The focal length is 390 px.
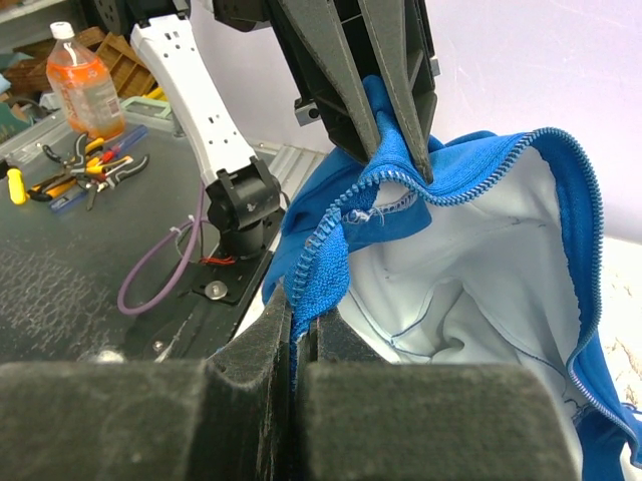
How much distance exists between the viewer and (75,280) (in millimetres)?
540

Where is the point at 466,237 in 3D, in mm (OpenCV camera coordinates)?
(117, -4, 322)

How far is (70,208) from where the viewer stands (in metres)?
0.637

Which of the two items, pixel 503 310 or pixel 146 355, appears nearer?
pixel 503 310

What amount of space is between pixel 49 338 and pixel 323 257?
508 mm

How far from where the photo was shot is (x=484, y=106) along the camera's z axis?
2.066 ft

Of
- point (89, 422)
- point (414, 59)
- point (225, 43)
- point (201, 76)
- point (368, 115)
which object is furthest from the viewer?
point (225, 43)

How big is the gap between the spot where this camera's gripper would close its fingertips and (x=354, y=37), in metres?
0.111

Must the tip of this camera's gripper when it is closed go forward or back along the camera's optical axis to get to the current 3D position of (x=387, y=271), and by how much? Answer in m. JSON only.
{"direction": "forward", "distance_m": 0.228}

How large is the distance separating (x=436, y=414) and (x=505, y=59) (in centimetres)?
66.8

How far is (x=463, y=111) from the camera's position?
0.644 m

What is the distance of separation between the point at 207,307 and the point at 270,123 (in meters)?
0.416

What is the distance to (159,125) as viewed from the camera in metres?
0.826

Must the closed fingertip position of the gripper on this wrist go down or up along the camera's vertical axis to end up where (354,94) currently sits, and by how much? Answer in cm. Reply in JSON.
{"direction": "up", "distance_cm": 7.7}

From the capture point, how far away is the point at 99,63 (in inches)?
27.64

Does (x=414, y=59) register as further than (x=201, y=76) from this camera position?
No

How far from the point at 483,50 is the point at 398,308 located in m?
0.424

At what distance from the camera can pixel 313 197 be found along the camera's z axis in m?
0.237

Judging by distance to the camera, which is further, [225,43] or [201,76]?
[225,43]

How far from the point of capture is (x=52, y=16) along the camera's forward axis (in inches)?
84.45

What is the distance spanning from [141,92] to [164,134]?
5.144ft

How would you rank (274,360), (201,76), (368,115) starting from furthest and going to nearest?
(201,76), (368,115), (274,360)

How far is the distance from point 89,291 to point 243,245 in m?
0.215

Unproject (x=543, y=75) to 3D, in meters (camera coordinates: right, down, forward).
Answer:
(0.324, -0.249, 0.576)

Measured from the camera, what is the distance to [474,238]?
322mm

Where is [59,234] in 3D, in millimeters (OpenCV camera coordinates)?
(-406, -13, 597)

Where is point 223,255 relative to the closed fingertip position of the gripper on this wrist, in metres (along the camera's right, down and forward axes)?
(-0.143, -0.002, 0.429)
